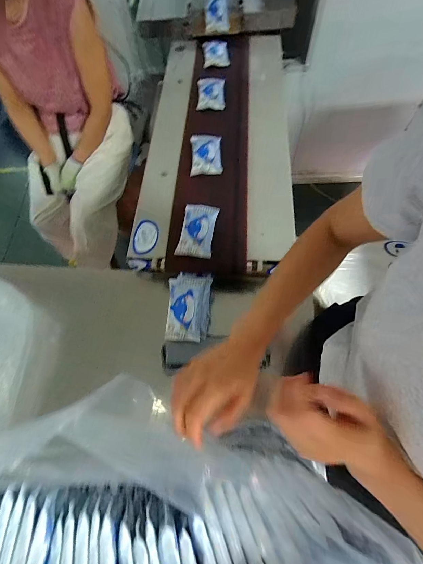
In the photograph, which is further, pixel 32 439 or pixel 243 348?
pixel 32 439

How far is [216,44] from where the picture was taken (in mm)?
1023

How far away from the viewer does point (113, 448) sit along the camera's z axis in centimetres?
37.4

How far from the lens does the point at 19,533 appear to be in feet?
1.206

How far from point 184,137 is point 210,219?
1.085ft

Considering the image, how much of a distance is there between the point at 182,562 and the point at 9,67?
1.217m

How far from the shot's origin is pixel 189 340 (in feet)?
2.064

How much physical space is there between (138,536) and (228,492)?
0.421ft

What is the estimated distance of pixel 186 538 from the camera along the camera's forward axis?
36.2 cm

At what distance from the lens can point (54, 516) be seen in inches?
14.85

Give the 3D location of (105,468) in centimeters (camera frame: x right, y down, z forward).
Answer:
(-14.2, 24.9, 37.0)

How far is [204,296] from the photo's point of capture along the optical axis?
2.100ft

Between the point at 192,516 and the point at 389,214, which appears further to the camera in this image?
the point at 192,516

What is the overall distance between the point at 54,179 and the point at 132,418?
3.396 feet

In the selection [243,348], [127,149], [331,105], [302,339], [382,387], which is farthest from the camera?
[331,105]

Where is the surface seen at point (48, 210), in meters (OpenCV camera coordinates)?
(-0.699, -0.308, 1.153)

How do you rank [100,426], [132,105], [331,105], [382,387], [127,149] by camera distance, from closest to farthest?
1. [382,387]
2. [100,426]
3. [127,149]
4. [132,105]
5. [331,105]

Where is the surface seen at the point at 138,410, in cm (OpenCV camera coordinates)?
(-10.8, 18.9, 40.7)

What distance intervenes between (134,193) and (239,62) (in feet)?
2.391

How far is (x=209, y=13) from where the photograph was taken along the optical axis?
40.56 inches

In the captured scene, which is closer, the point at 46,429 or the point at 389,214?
the point at 389,214

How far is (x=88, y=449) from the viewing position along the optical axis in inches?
15.04

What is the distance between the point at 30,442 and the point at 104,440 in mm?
107
